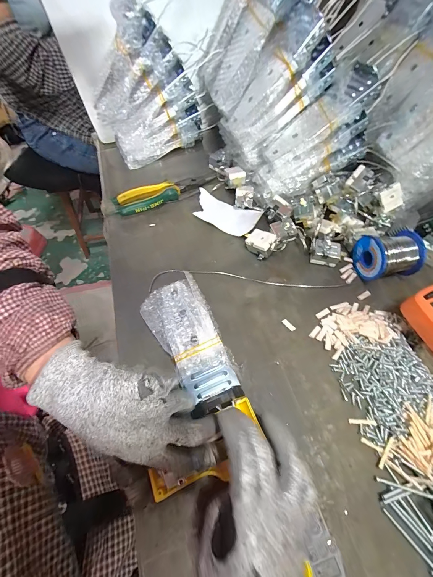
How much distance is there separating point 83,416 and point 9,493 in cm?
8.5

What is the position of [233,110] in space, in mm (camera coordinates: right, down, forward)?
(28, -290, 410)

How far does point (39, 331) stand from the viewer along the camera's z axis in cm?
22.5

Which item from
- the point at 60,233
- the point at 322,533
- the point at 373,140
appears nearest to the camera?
the point at 322,533

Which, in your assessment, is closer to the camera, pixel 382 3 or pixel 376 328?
pixel 376 328

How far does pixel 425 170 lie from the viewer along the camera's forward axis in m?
0.362

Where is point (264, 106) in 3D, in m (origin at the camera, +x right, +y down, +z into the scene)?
(0.069, -0.263, 0.363)

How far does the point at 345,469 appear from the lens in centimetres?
26.7

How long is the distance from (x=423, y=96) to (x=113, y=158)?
50.8cm

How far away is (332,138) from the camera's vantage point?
364 millimetres

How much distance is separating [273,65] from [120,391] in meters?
0.459

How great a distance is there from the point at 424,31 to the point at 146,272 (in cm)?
49.1

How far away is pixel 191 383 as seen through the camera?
27.9 cm

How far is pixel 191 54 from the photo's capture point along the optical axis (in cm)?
43.7

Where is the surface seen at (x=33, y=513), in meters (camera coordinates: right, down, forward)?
(-0.164, 0.202, 0.225)

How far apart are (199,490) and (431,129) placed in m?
0.505

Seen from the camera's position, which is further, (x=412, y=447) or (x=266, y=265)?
(x=266, y=265)

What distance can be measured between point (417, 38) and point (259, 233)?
0.320 meters

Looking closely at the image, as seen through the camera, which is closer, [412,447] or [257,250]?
[412,447]

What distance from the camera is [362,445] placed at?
0.275 metres

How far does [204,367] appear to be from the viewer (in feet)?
0.931

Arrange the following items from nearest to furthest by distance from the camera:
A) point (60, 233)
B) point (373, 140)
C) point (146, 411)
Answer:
point (146, 411) → point (373, 140) → point (60, 233)

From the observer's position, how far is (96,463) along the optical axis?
365 mm
